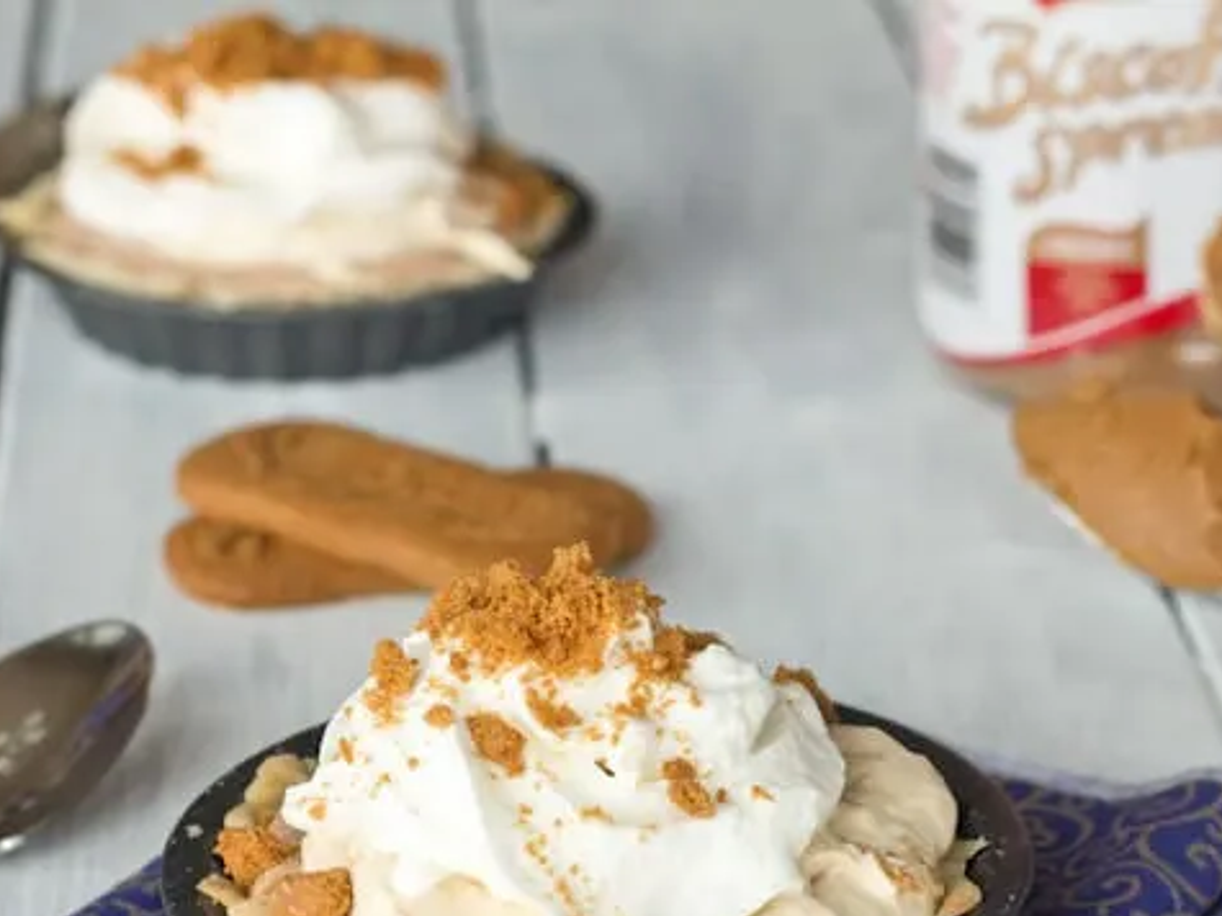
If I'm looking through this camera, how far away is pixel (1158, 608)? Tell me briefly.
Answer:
From the lens, pixel (1158, 608) is about 76.8 centimetres away.
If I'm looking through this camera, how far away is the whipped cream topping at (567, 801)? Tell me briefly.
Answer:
From the lens, the whipped cream topping at (567, 801) is about 59.5 centimetres away.
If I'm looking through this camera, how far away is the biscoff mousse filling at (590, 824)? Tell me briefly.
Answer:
From the lens, the biscoff mousse filling at (590, 824) is about 59.1 centimetres away.
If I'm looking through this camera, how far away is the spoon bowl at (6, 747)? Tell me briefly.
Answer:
From the lens, the spoon bowl at (6, 747) is about 69.7 centimetres away.
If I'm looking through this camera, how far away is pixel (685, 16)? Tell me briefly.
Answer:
From the lens, pixel (685, 16) is about 110.4 centimetres away.
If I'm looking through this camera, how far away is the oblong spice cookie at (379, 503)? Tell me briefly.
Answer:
From the lens, the oblong spice cookie at (379, 503) is about 77.1 centimetres away.
